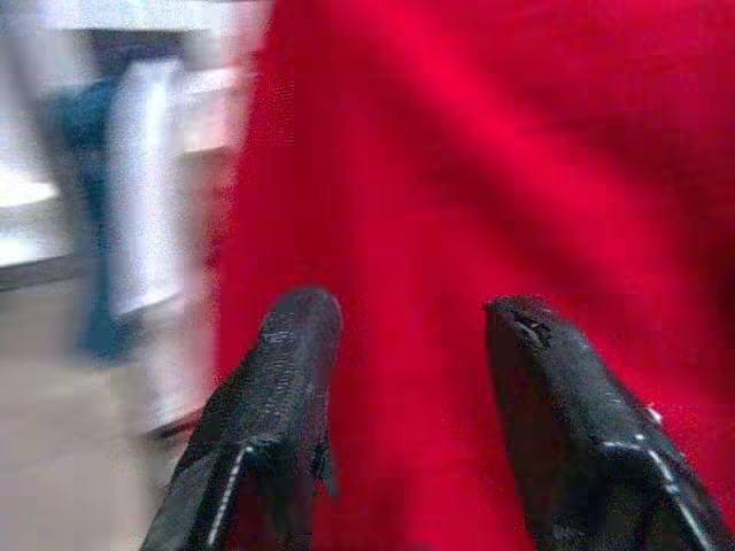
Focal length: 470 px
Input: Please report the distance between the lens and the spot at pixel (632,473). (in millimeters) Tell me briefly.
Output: It's roughly 56 mm from the lens.
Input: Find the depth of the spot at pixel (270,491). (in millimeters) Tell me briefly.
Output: 60 mm.
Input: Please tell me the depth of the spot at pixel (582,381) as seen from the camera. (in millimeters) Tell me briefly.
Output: 66 mm from the camera.
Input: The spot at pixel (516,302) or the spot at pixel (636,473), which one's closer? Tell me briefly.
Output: The spot at pixel (636,473) is nearer.
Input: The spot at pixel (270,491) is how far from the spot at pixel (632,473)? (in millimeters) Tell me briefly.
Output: Roughly 45 mm in a straight line.
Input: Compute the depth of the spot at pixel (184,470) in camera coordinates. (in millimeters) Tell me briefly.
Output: Maybe 57 mm.
